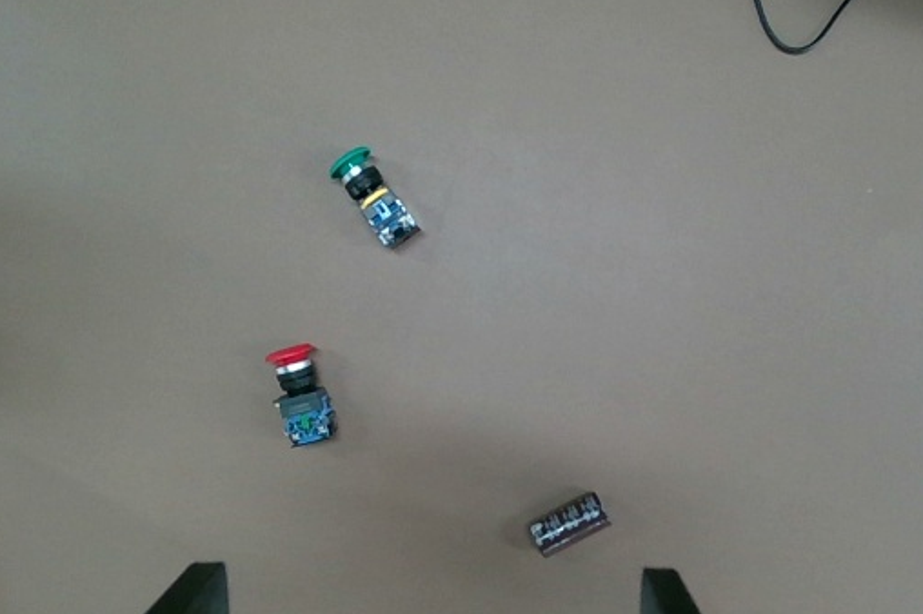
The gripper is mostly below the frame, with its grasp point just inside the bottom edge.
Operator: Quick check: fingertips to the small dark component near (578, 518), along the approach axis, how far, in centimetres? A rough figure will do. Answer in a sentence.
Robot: The along-axis distance from the fingertips to the small dark component near (578, 518) works out to 38 cm.
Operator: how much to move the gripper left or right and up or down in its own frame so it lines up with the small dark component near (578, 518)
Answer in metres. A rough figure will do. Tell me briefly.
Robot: Move 0.09 m right and 0.14 m down.
